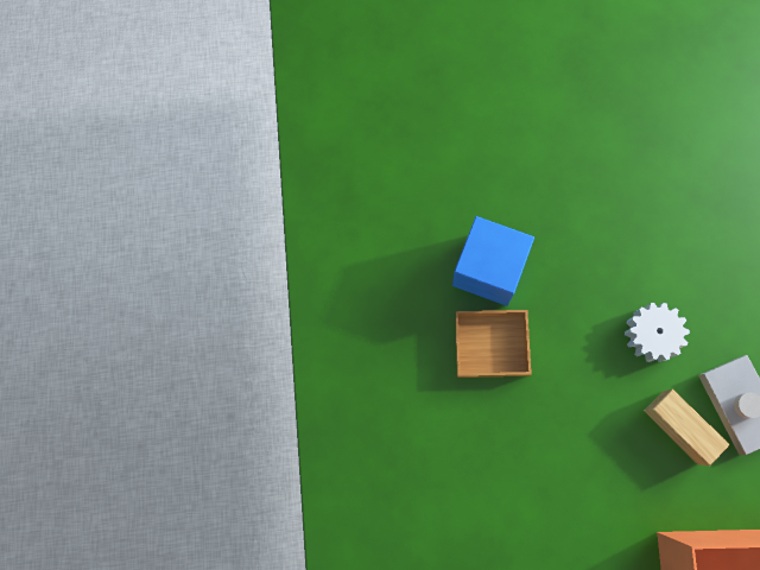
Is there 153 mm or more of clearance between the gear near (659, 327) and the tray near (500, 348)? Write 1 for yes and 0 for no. 0
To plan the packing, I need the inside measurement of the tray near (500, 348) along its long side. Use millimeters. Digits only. 62
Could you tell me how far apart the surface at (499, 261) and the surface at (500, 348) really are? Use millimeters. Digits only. 88
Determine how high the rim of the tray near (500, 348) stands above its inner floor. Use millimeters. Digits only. 15
